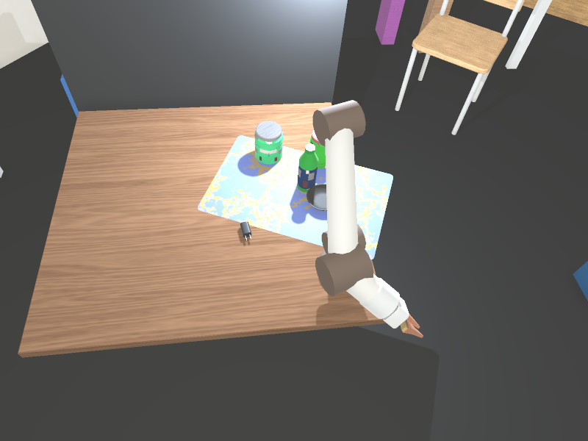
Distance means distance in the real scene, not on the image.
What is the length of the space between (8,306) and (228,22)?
1.506 meters

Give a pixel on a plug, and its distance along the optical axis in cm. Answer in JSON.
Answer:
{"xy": [245, 229], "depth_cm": 126.7}

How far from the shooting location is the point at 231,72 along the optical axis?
5.021ft

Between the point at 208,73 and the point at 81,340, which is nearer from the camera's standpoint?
the point at 81,340

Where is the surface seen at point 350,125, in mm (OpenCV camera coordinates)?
(116, -197, 915)

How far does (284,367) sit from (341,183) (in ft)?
3.771

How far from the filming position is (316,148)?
54.14 inches

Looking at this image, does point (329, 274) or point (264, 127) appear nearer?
point (329, 274)

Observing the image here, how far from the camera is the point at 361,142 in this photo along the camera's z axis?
8.561ft

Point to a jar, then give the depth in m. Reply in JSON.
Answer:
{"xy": [268, 142], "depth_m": 1.371}

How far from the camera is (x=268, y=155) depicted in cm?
141.1

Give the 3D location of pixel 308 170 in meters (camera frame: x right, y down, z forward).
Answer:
(0.042, -0.147, 1.310)

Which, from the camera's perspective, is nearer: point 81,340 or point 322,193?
point 81,340

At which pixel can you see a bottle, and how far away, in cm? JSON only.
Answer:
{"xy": [307, 168], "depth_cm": 130.2}

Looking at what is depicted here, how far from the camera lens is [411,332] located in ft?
2.855

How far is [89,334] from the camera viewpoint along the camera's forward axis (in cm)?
108.4

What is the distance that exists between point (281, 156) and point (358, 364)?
0.934 metres

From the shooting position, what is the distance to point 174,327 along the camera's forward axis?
1105 millimetres

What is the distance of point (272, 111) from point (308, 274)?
0.684 m

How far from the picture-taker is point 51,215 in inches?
86.00
